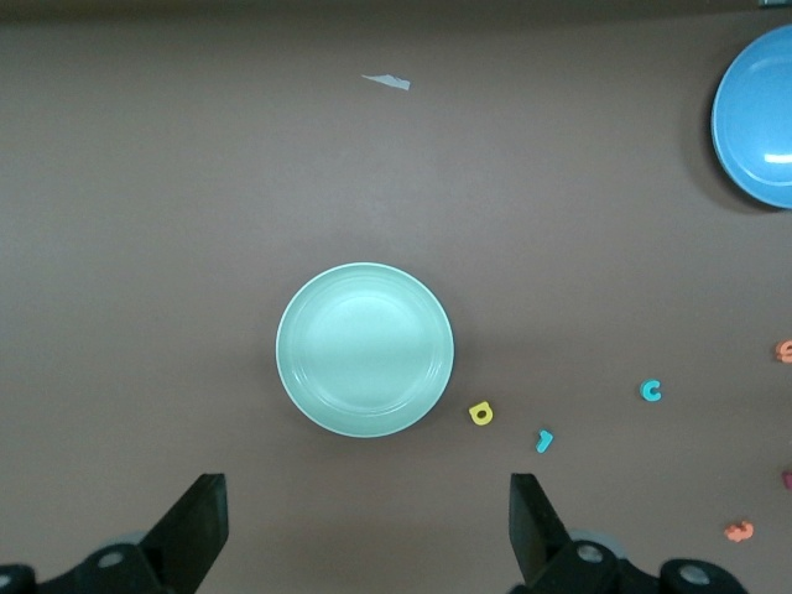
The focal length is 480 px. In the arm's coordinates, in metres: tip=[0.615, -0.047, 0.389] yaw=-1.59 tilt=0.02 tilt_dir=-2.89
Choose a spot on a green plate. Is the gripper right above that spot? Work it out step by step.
Green plate: pixel (364, 349)
Spot straight below the gripper: (389, 320)
Offset right in the picture ≈ -0.030 m
Offset up in the picture ≈ -0.034 m
Picture right, in the arm's axes = (cos(yaw), sin(yaw)) = (cos(-1.59), sin(-1.59)) = (-0.019, -1.000)
Picture up, in the arm's axes = (-sin(yaw), cos(yaw)) = (1.000, -0.019)
Move = offset right · picture right + offset up · picture up = -0.030 · (-0.019, -1.000) + (-0.034) · (1.000, -0.019) = (-0.033, 0.031) m
Target = tip + move = (0.615, -0.047) + (-0.033, 0.031) = (0.582, -0.016) m
Distance to move = √((-0.033)² + 0.031²) = 0.045 m
Lined up (within 0.02 m)? 0.045 ≥ 0.02, so no
